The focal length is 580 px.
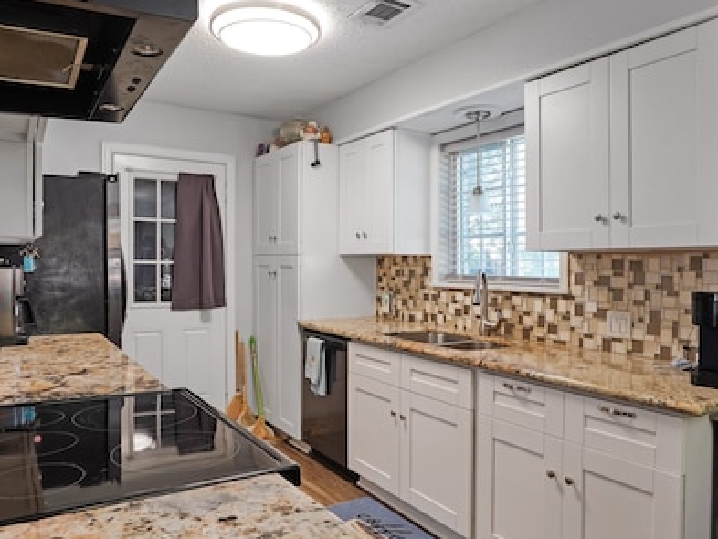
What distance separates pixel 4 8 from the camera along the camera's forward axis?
2.96ft

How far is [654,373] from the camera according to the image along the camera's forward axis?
2.17 m

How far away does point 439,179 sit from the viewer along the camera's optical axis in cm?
369

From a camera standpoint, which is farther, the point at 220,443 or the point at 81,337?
the point at 81,337

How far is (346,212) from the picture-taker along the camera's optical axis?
4.02 meters

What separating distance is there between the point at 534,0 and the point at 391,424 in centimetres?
213

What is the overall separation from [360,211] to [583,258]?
157cm

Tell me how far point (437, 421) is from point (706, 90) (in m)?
1.71

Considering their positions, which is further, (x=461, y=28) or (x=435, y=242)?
(x=435, y=242)

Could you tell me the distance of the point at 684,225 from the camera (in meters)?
2.06

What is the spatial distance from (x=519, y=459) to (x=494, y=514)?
30 centimetres

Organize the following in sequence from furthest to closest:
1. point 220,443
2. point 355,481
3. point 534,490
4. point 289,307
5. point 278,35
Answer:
point 289,307 → point 355,481 → point 278,35 → point 534,490 → point 220,443

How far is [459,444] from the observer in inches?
102

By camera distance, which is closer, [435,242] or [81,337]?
[81,337]

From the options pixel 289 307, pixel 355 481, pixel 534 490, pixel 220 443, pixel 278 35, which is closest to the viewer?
pixel 220 443

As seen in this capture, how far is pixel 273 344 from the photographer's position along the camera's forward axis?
4.29 m

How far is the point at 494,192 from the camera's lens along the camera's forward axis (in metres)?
3.38

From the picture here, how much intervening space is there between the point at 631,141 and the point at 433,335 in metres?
1.62

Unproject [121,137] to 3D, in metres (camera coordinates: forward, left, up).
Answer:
(4.15, 1.67, 0.92)

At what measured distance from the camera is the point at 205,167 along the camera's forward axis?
4.49 m

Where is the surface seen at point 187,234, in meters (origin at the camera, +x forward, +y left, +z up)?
(4.36, 1.27, 0.26)

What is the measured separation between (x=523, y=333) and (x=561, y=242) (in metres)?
0.73

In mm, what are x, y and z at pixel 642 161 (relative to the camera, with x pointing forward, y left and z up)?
(2197, -1067, 404)
